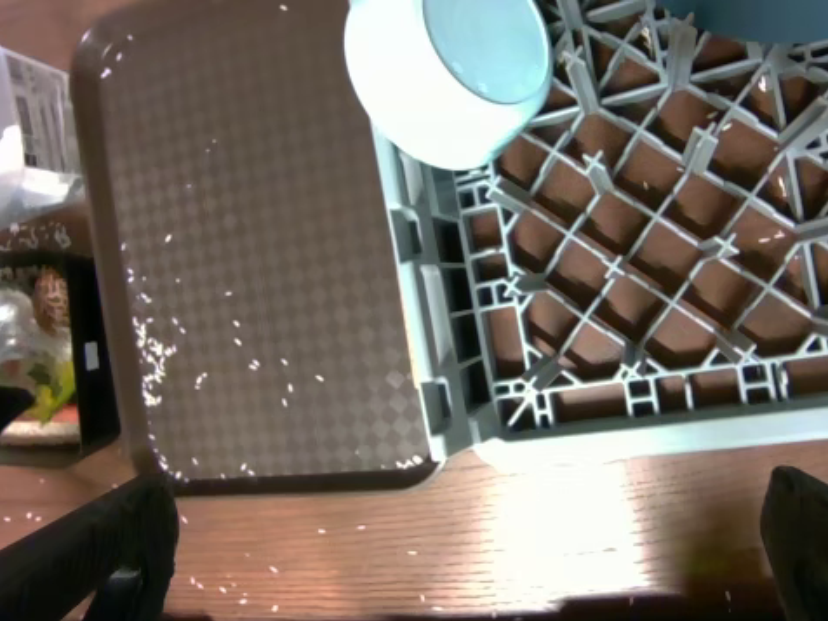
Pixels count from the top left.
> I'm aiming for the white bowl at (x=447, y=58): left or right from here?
left
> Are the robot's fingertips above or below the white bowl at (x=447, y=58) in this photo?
below
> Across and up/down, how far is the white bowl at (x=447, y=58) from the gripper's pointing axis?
left: 0.015 meters, up: 0.069 meters
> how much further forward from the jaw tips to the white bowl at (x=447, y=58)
0.230 meters
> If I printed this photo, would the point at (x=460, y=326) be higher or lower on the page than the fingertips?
higher
